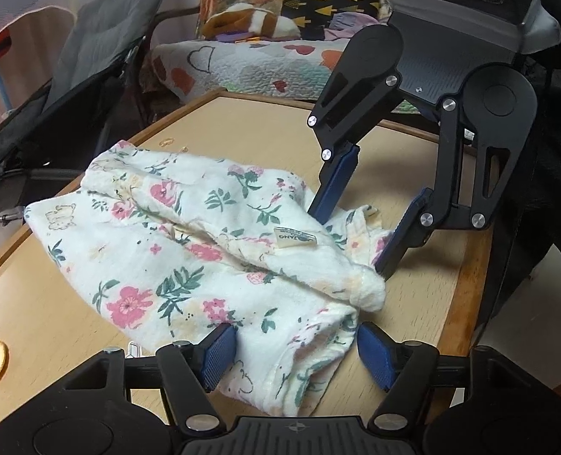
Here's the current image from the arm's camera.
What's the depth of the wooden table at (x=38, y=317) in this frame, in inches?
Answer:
7.0 in.
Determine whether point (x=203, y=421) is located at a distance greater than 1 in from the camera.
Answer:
Yes.
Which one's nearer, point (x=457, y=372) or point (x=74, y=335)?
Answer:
Point (x=457, y=372).
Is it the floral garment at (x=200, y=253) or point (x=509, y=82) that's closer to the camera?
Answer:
Point (x=509, y=82).
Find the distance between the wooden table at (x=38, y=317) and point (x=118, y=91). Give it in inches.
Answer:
26.1 in.
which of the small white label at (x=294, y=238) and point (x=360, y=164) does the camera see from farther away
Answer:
Point (x=360, y=164).
